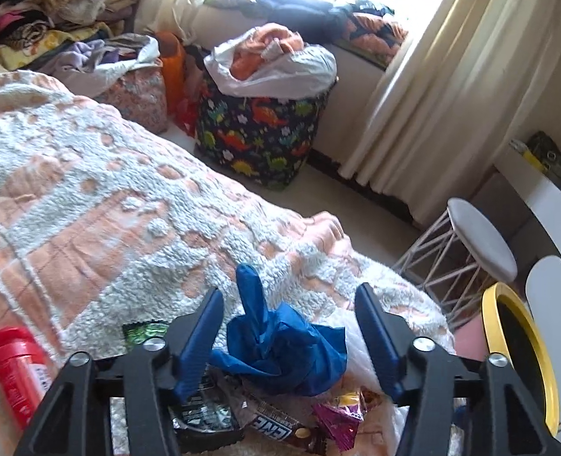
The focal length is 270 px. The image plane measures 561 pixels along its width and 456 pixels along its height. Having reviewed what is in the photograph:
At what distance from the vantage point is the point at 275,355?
0.13 m

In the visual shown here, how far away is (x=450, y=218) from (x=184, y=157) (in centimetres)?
77.5

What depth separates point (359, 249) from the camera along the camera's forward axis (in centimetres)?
112.5

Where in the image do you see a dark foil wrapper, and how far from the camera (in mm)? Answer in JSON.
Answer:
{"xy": [202, 420], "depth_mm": 101}

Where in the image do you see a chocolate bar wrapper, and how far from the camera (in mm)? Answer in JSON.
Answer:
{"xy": [281, 424], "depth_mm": 115}

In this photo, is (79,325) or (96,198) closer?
(79,325)

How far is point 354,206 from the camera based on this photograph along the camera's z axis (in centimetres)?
132.8

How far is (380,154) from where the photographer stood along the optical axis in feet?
3.74

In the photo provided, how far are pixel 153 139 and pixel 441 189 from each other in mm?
1256

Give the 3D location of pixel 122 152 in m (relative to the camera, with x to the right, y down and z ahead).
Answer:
(-0.153, -0.072, 0.222)

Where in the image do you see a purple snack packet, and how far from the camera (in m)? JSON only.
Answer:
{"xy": [340, 421], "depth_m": 0.108}

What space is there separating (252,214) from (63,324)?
17.6 centimetres

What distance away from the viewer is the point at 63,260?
13.1 centimetres

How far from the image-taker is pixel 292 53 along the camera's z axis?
30.97 inches

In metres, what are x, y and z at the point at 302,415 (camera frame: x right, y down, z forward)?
(0.012, 0.105, 0.124)

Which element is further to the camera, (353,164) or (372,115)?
(353,164)

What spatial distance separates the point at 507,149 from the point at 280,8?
51.12 inches

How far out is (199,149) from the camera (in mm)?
1149

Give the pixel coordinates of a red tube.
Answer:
(18,371)

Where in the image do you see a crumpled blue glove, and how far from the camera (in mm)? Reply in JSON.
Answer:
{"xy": [281, 353], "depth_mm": 130}

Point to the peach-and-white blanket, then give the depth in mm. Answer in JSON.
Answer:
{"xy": [80, 211], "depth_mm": 160}

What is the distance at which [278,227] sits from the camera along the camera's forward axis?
24.3 centimetres

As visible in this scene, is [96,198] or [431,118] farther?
[431,118]
